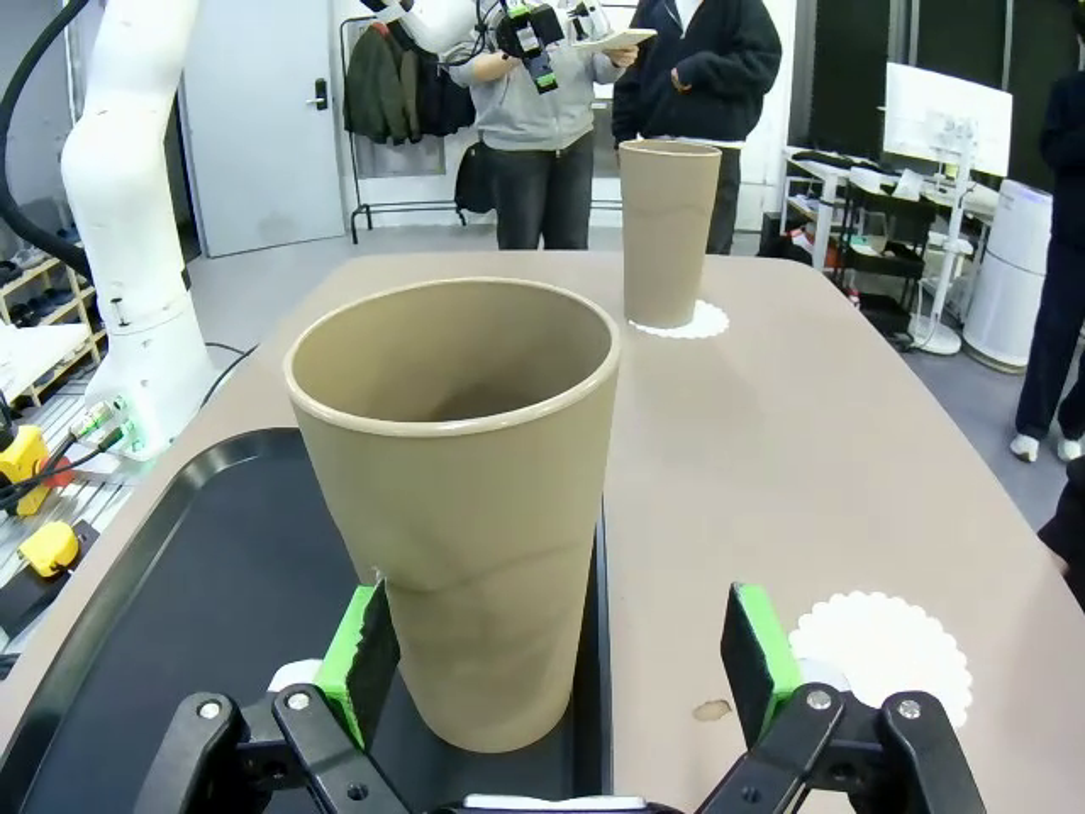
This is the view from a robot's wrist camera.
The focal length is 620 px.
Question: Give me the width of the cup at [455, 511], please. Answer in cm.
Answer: Maybe 7.1 cm.

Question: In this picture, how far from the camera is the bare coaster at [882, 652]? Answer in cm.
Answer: Somewhere near 24.6 cm.

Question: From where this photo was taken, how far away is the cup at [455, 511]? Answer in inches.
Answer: The camera is 5.2 in from the cup at [455, 511].

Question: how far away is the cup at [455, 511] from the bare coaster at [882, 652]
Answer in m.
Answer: Straight line: 0.229 m.

